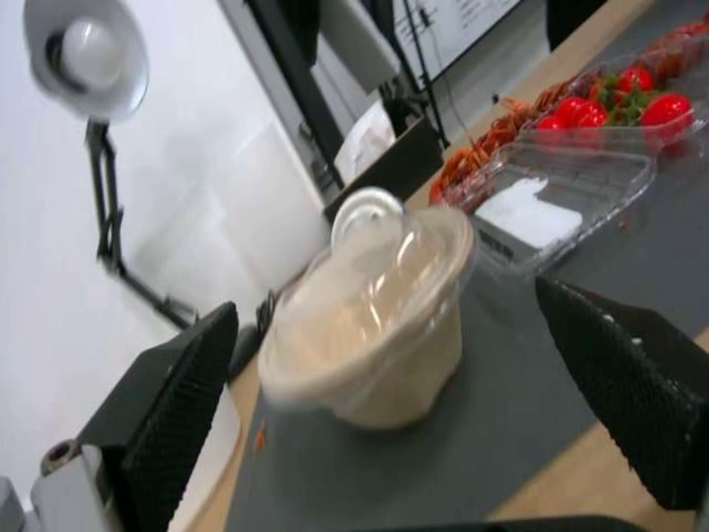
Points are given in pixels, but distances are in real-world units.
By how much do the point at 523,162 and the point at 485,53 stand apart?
2672mm

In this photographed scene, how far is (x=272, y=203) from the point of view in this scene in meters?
0.698

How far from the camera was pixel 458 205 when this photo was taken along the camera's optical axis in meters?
0.392

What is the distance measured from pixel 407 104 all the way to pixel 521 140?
1713 mm

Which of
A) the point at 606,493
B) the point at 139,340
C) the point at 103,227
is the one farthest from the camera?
the point at 139,340

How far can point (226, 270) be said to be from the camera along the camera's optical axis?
750mm

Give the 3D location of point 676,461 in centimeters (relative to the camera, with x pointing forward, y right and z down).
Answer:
(6.7, 6.1, 2.7)

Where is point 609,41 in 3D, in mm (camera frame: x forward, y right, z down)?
(525, 376, -251)

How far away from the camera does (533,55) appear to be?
2.691m

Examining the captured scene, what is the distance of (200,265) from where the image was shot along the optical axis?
74.5 centimetres

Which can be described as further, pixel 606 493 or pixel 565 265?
pixel 565 265

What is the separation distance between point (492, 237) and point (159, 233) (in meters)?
0.668

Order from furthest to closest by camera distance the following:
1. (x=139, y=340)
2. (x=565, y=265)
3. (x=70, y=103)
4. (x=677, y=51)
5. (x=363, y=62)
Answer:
(x=363, y=62) → (x=139, y=340) → (x=70, y=103) → (x=677, y=51) → (x=565, y=265)

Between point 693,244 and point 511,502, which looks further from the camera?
point 693,244

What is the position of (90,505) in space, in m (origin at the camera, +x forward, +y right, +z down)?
(0.062, -0.046, 0.031)

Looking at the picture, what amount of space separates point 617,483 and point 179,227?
2.484 ft

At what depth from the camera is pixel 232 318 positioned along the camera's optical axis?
11.7 cm

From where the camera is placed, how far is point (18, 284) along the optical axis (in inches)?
27.82

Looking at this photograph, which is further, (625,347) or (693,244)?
(693,244)

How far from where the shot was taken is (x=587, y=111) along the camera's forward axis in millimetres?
315

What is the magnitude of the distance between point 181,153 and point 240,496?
55.9 centimetres

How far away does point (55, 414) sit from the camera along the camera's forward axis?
757mm

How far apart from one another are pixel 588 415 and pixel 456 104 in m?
2.793
